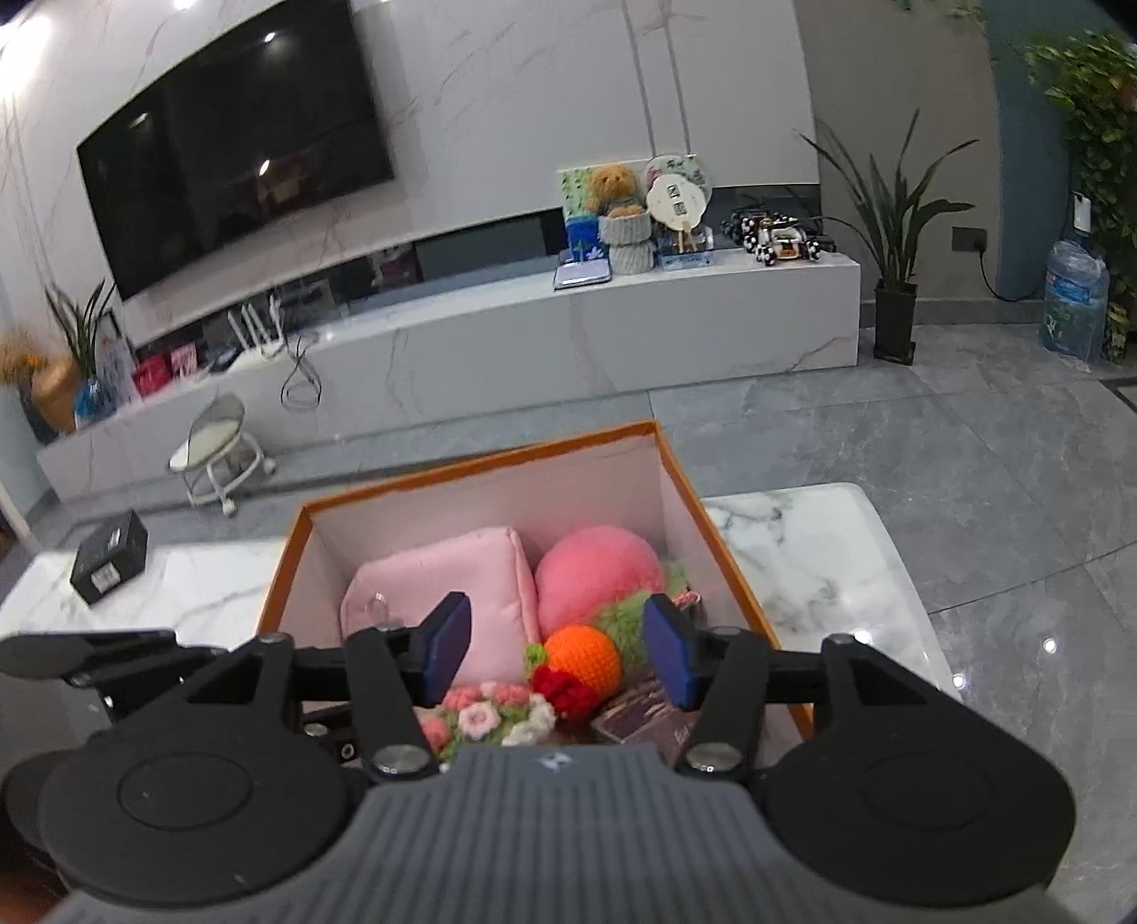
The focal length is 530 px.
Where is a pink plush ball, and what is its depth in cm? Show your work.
Position in the image: (597, 566)
Edges: (538, 597), (650, 546)
Size in the image = sqrt((650 - 538)^2 + (597 - 546)^2) = 123 px
Physical size: about 7.0 cm
Distance = focal length * physical size / size in the image = 530 * 7.0 / 123 = 30.2 cm
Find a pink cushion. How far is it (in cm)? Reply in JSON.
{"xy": [483, 563], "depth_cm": 28.2}
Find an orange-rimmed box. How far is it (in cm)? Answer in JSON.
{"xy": [622, 476], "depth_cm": 30.2}
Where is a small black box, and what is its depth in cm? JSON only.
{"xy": [112, 556], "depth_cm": 44.3}
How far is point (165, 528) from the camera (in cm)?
138.0
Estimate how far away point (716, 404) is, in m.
1.304
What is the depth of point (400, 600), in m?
0.285
